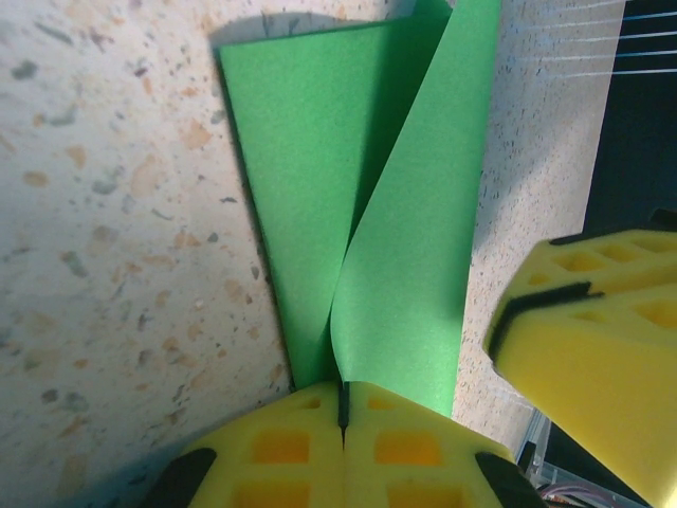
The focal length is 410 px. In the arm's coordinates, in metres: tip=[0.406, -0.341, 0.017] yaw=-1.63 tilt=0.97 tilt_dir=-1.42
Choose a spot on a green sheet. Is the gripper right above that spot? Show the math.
Green sheet: pixel (361, 121)
Going straight down, the gripper lands at: (321, 394)
Gap right in the picture: about 0.007 m
Gap up in the picture: about 0.061 m
Picture right, in the arm's axes = (cos(yaw), sin(yaw)) = (cos(-1.63), sin(-1.63)) = (-0.059, -0.998)
Picture up, in the arm's axes = (-sin(yaw), cos(yaw)) = (0.998, -0.059)
Move = gap right * picture right + gap up * picture up = 0.007 * (-0.059, -0.998) + 0.061 * (0.998, -0.059) = (0.060, -0.011) m
Target = tip + move = (0.406, -0.341) + (0.060, -0.011) = (0.466, -0.352) m
Length of the move = sqrt(0.060^2 + (-0.011)^2) = 0.061 m
Lined up (within 0.02 m)? 0.061 >= 0.02, so no
